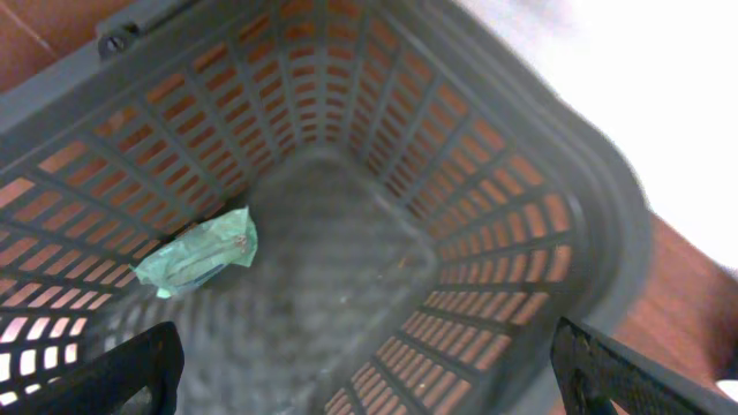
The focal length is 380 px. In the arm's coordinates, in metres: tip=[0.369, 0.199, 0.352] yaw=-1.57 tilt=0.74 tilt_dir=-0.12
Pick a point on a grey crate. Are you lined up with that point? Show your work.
Grey crate: pixel (349, 114)
Going straight down, the gripper lands at: (335, 321)
Error right in the image ≈ 0.006 m
Error up in the image ≈ 0.205 m
Image right, in the arm's axes = (cos(yaw), sin(yaw)) = (cos(-1.57), sin(-1.57)) = (0.001, -1.000)
Image up, in the arm's axes = (-sin(yaw), cos(yaw)) = (1.000, 0.001)
Move = error right × image right + error up × image up = 0.006 × (0.001, -1.000) + 0.205 × (1.000, 0.001) = (0.205, -0.006) m
New position = tip + move = (0.369, 0.199) + (0.205, -0.006) = (0.574, 0.193) m
Length of the move = √(0.205² + (-0.006)²) = 0.205 m
Lined up (within 0.02 m)? 0.205 ≥ 0.02, so no
